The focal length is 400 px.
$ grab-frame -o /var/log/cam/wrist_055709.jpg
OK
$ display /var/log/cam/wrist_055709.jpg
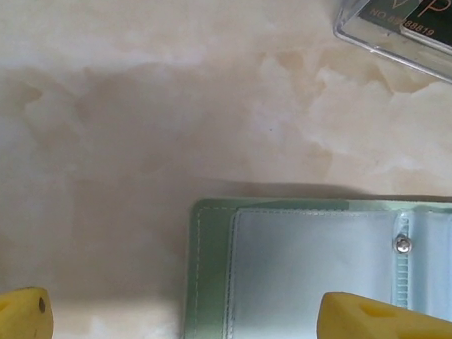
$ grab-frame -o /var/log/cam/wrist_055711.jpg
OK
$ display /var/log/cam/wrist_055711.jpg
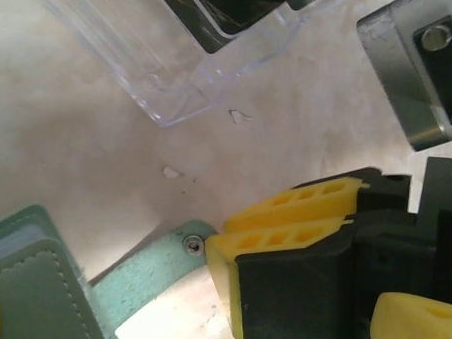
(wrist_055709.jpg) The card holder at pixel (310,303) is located 7 cm from the end effector's fingertips.
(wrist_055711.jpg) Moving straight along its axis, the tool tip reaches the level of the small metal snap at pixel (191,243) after 8 cm.
